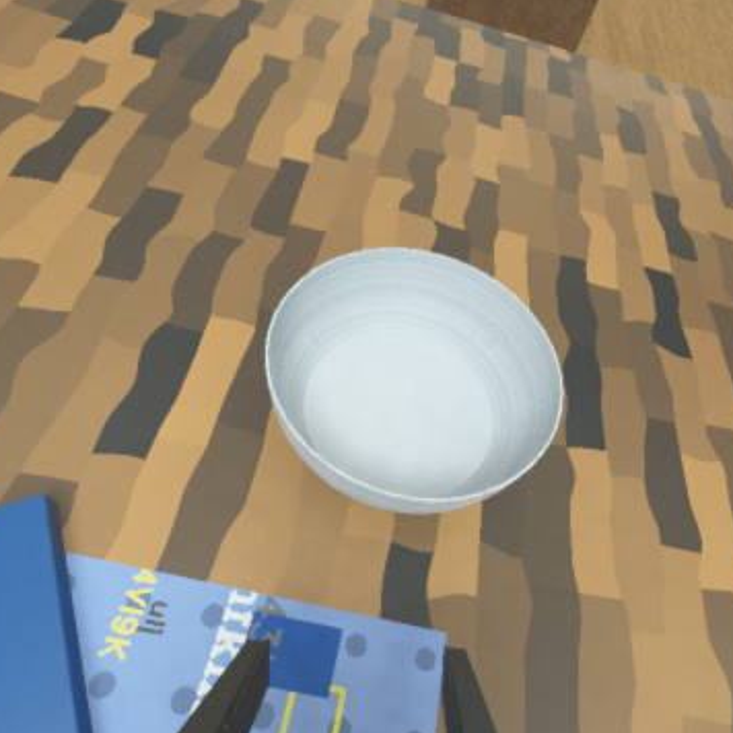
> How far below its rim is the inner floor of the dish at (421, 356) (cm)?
5
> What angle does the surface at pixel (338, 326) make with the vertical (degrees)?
31
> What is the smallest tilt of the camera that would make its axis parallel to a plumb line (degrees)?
35
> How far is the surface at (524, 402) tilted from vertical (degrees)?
20
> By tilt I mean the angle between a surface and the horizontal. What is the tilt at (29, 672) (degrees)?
0
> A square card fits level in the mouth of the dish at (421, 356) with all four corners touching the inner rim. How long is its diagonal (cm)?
13
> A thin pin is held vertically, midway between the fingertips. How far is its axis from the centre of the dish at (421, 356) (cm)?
13
